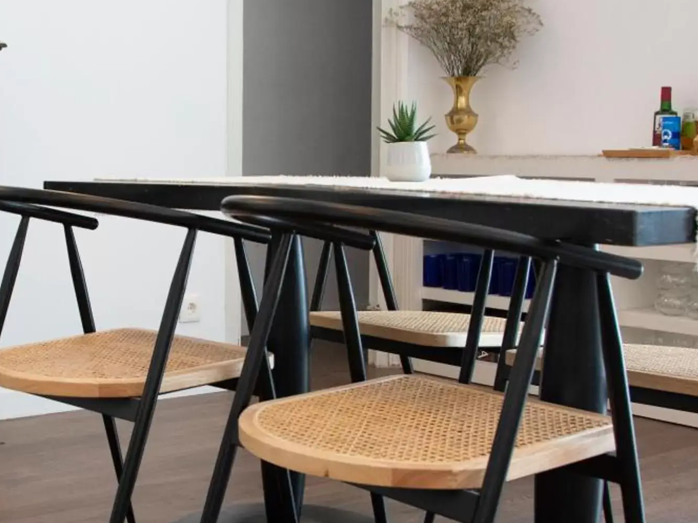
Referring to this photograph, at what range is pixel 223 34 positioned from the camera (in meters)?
4.11

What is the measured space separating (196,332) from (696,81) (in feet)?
6.01

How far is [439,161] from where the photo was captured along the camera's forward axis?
4644 mm

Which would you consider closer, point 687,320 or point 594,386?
point 594,386

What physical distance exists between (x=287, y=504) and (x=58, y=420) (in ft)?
4.98

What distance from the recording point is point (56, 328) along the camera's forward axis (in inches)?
147

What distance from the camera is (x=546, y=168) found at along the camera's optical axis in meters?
4.14

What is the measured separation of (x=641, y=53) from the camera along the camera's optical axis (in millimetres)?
4327

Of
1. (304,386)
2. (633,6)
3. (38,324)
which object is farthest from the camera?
(633,6)

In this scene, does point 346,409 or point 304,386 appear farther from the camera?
point 304,386

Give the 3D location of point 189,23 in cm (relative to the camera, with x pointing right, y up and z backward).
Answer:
(-52, 78, -400)

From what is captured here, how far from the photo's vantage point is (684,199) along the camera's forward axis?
187cm

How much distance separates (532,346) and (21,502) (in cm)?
169

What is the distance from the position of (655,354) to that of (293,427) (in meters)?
0.89

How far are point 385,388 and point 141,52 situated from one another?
7.56 feet

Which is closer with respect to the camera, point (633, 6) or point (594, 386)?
point (594, 386)

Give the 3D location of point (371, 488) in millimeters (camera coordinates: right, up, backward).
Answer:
(25, -275, -1505)

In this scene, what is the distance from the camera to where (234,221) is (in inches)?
83.1

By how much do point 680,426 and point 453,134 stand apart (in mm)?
1523

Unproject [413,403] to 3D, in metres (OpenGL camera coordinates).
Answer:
(0.09, -0.20, -1.79)

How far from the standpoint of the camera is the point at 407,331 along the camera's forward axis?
2.47m

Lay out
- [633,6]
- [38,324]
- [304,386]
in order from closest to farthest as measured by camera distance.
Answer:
[304,386], [38,324], [633,6]

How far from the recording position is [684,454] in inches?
138
